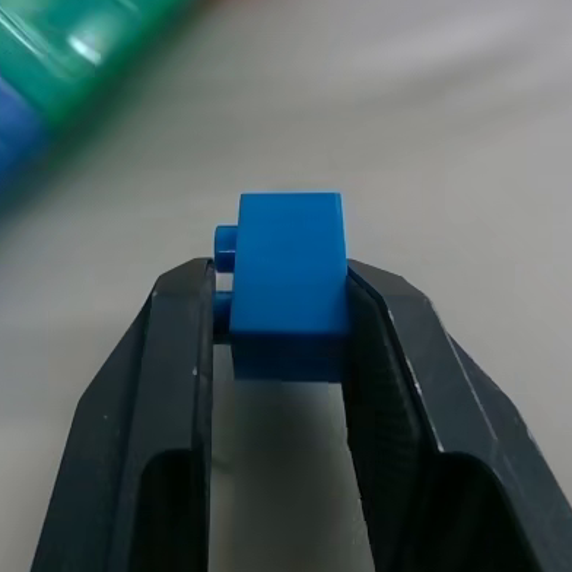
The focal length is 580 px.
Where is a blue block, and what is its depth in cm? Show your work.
Location: (285, 248)
Endpoints: (280, 195), (284, 379)
Span in pixels = √((284 - 280)² + (379 - 195)²) = 184 px
Physical span ≈ 3.1 cm
Distance from the camera = focal length × physical span / span in pixels = 580 × 3.1 / 184 = 9.8 cm
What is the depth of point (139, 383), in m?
0.064
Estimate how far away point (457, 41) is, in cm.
17.6
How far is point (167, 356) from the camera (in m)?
0.067
